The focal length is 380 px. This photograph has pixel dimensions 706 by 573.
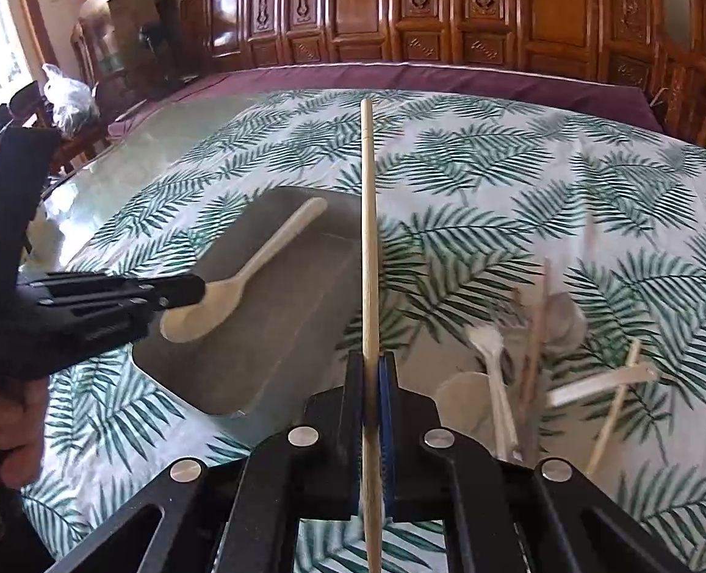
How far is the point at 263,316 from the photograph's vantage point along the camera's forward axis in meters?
0.30

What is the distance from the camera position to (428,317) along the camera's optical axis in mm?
279

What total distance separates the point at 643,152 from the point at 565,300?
13.68 inches

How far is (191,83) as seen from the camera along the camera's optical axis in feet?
4.84

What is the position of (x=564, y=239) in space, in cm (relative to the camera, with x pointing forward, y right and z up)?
(30.6, 19.5, 4.2)

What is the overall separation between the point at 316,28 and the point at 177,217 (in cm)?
118.7

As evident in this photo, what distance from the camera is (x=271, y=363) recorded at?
272 mm

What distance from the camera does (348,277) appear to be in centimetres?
26.1

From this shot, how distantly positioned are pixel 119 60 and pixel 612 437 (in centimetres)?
214.5

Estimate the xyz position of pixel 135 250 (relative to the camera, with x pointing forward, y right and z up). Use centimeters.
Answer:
(41.2, -27.3, 4.3)

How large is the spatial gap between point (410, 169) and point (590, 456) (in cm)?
35.1

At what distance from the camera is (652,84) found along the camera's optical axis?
0.72 meters

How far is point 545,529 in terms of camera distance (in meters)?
0.05

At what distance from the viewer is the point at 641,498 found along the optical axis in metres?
0.15

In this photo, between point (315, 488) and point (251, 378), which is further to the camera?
point (251, 378)

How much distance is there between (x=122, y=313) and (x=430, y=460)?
0.468 ft

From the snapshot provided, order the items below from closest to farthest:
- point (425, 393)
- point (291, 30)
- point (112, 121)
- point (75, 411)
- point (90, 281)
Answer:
point (90, 281) < point (425, 393) < point (75, 411) < point (291, 30) < point (112, 121)

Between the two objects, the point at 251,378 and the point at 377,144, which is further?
the point at 377,144

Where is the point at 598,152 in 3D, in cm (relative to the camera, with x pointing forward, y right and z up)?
(39.7, 32.5, 17.6)

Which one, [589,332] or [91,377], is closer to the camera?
[589,332]

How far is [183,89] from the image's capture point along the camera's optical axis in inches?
55.96

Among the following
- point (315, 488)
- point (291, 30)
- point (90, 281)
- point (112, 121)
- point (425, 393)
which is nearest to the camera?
point (315, 488)

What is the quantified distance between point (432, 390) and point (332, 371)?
0.235ft
